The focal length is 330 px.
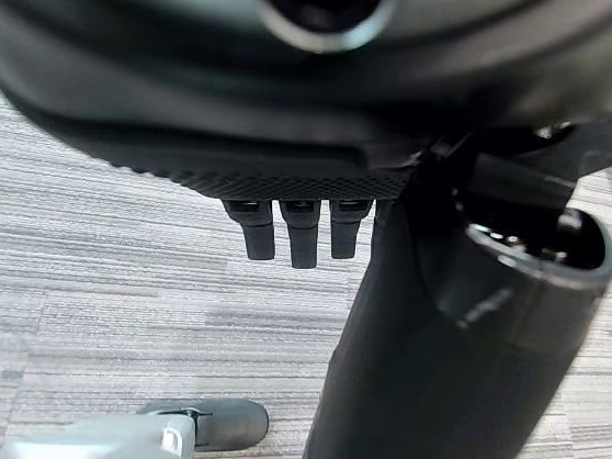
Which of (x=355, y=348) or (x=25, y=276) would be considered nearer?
(x=355, y=348)

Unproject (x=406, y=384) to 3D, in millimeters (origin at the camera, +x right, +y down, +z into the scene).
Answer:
(21, 32, 67)

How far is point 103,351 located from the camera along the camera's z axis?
54.4 centimetres

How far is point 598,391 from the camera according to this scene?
684 millimetres

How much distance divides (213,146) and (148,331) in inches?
22.81

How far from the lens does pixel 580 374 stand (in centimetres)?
68.3

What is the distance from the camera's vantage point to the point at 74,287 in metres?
0.567

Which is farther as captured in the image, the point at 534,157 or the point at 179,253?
the point at 179,253

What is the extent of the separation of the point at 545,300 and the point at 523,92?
3.4cm

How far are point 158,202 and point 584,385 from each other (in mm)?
961

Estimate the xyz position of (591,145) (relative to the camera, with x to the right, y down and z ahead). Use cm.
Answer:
(5.3, -1.6, 5.8)

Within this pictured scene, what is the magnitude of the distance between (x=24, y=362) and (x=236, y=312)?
308 mm

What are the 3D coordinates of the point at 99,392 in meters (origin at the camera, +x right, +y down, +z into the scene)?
(-0.310, 0.246, 0.527)

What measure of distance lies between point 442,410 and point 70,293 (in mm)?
644

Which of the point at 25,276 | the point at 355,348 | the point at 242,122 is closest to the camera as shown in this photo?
the point at 242,122

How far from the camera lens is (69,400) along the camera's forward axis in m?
0.520

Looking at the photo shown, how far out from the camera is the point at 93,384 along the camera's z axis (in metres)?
0.529

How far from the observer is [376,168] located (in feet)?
0.214

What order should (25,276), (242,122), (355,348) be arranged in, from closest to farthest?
(242,122) → (355,348) → (25,276)

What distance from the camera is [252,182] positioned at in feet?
0.275

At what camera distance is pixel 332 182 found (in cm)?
8.1

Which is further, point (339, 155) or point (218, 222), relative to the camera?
point (218, 222)

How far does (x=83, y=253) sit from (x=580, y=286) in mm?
672
